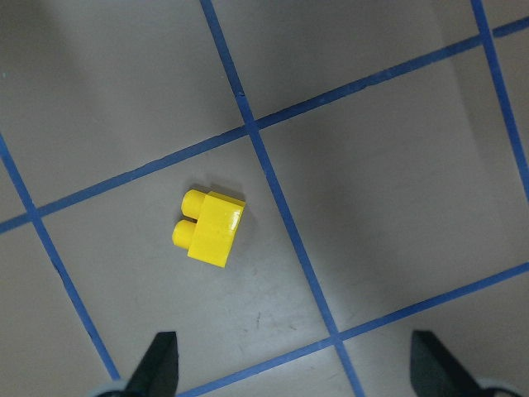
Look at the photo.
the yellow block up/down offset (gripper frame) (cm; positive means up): 0.8
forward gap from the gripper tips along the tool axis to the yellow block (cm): 20.3
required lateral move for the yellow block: left
